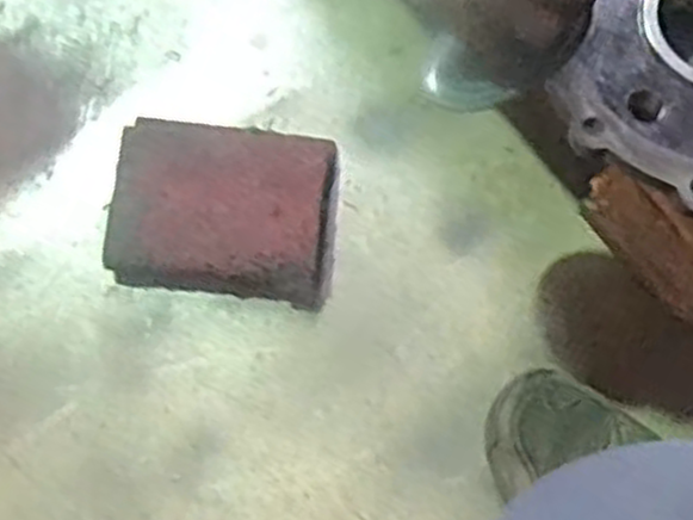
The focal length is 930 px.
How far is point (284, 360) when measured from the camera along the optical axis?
652 millimetres

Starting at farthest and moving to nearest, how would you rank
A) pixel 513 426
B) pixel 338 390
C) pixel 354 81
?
1. pixel 354 81
2. pixel 338 390
3. pixel 513 426

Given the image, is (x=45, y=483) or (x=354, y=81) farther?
(x=354, y=81)

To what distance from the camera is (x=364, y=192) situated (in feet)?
2.244

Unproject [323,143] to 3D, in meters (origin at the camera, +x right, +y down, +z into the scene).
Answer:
(-0.016, -0.085, 0.684)

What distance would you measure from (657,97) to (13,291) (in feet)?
1.477

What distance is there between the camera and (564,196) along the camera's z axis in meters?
0.674

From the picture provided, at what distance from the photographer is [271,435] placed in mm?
638

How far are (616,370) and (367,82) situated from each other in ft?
0.918

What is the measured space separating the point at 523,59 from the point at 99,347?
1.199ft

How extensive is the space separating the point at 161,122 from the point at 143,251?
10.3cm

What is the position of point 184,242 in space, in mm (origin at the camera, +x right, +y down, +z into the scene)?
(-111, -12, 647)

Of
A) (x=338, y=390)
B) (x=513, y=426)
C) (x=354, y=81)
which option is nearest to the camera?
(x=513, y=426)

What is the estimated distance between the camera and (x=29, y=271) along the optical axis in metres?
0.672

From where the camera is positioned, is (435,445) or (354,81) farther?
(354,81)

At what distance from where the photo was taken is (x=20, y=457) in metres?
0.637

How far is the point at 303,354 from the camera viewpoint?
2.138 ft

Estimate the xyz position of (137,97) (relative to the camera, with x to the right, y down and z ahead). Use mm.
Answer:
(-156, -122, 708)

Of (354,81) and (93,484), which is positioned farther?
(354,81)

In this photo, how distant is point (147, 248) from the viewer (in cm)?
64.5

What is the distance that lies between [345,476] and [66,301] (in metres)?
0.231

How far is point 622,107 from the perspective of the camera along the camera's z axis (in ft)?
1.617

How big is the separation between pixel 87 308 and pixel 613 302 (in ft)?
1.214
